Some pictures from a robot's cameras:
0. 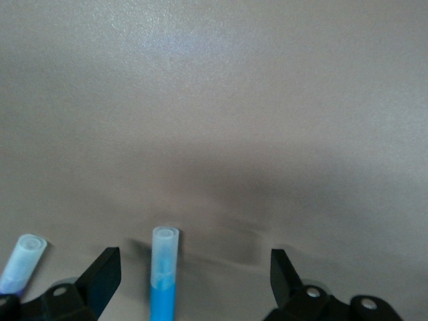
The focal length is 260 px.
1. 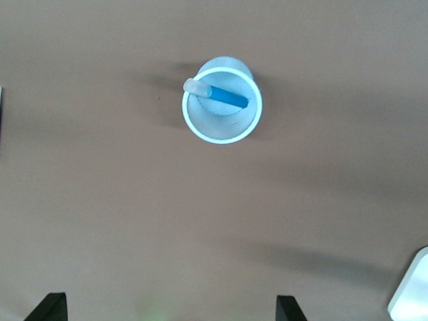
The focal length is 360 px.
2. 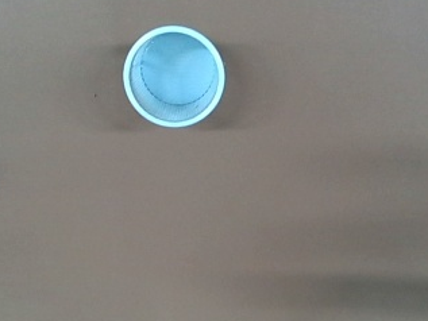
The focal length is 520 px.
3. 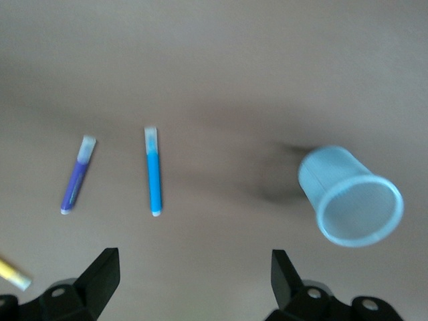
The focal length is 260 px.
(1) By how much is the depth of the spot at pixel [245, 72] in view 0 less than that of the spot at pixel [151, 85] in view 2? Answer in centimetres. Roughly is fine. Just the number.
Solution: 42
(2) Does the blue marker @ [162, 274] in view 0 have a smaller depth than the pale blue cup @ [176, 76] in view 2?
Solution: Yes.
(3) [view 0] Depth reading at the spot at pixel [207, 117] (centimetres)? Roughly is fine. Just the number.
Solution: 15
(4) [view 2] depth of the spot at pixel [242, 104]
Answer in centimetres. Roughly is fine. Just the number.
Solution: 57
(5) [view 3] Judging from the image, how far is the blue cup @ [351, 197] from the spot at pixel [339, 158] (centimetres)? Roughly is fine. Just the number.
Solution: 7
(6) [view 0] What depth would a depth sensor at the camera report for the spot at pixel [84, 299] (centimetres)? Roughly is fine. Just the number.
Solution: 11
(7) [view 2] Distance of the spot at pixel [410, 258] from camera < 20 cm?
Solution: No.
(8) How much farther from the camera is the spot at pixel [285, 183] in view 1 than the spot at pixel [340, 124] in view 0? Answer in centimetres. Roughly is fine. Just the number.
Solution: 40
